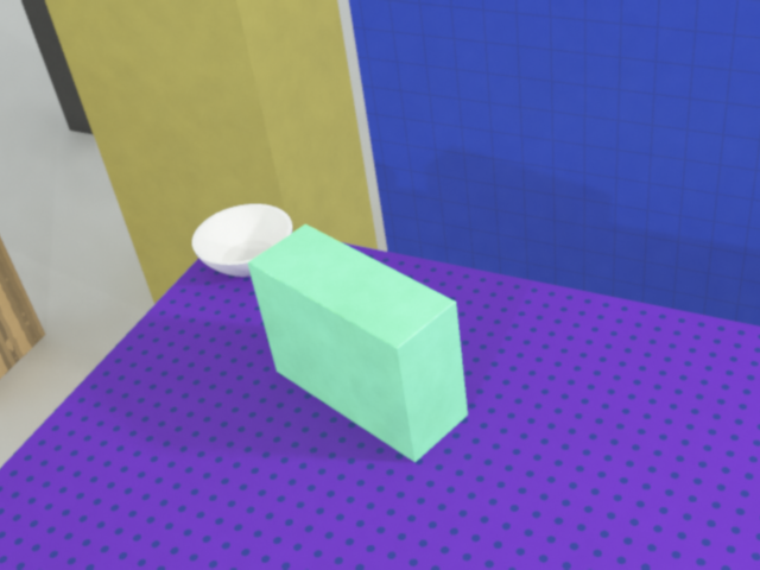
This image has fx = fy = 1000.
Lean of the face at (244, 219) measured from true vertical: 29 deg
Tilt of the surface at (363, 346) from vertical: 0 deg
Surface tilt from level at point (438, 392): 90 deg
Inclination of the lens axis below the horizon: 39 deg
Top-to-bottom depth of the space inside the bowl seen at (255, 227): 30 mm
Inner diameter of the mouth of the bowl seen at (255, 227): 93 mm
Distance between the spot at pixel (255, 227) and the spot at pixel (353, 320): 332 mm
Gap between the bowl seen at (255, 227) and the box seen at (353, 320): 100 mm
